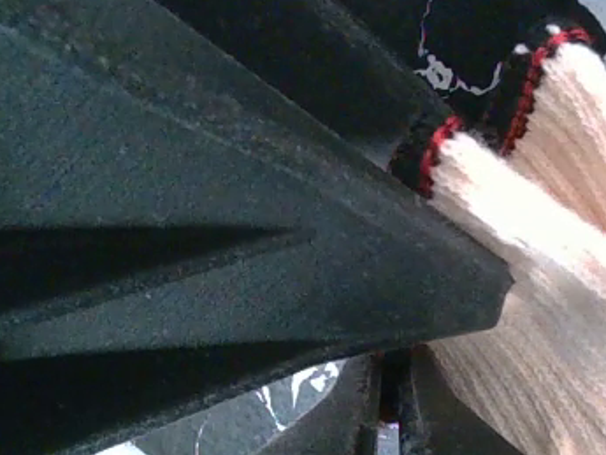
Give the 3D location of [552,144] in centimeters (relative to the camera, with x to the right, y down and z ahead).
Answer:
(4.1, -1.4, 10.9)

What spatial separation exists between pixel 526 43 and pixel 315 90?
3.8 centimetres

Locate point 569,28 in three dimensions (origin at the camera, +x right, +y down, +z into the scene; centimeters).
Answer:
(4.4, -3.3, 11.1)

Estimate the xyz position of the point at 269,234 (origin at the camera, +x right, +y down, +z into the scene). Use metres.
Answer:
(-0.004, 0.001, 0.079)

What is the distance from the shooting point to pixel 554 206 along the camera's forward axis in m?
0.095

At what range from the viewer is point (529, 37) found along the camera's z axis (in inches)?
4.56

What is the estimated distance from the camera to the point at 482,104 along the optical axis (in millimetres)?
126

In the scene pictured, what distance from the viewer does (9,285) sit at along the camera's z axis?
74 mm

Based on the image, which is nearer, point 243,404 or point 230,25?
point 230,25

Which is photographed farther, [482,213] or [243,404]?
[243,404]

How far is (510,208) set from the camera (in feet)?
0.312

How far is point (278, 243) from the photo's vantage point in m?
0.080

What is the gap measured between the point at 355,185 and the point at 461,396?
0.199ft

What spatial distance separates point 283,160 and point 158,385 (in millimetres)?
38

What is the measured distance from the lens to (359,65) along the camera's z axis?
11.4 centimetres

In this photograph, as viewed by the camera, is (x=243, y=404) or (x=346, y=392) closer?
(x=346, y=392)

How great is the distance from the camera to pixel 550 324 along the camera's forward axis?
0.102 metres

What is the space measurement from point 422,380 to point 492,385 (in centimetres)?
1.5

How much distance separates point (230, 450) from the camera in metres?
0.202

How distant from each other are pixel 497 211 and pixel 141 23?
5.4cm

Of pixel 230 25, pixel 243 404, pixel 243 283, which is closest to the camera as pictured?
pixel 243 283

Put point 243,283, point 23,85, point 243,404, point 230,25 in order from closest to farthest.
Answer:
point 23,85, point 243,283, point 230,25, point 243,404

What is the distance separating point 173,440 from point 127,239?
0.157 m
